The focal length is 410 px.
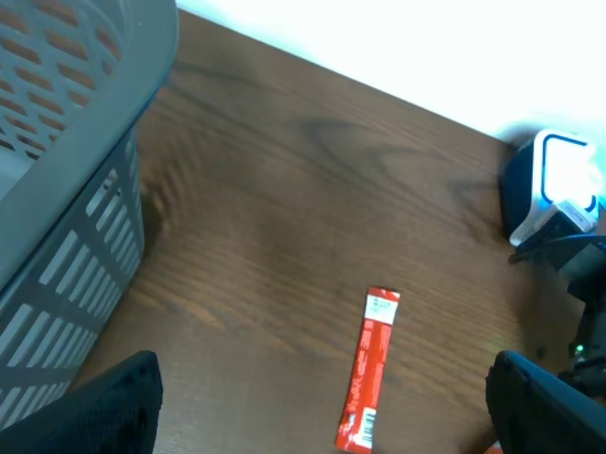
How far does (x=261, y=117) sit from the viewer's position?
487 mm

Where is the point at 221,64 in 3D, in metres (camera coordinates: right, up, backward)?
(-0.098, 0.198, -0.504)

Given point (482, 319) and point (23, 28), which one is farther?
point (482, 319)

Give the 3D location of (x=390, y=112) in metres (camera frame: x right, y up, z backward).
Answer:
(0.115, 0.149, -0.528)

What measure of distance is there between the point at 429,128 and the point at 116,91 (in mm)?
455

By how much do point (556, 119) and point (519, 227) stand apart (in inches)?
6.31

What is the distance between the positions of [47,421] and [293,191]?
40.4 centimetres

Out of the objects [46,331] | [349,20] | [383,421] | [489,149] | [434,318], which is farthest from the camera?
[489,149]

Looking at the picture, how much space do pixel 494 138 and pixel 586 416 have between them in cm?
55.4

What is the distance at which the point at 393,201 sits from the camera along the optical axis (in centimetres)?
48.0

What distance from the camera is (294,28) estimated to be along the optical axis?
50.1cm

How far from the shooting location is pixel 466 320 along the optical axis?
0.442 meters

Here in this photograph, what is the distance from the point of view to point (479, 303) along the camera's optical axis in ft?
1.485

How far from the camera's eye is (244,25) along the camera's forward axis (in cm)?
52.2

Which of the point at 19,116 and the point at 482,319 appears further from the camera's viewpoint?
the point at 482,319

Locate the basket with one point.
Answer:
(30, 150)

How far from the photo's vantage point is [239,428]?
0.365 meters

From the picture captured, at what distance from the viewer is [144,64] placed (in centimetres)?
15.6
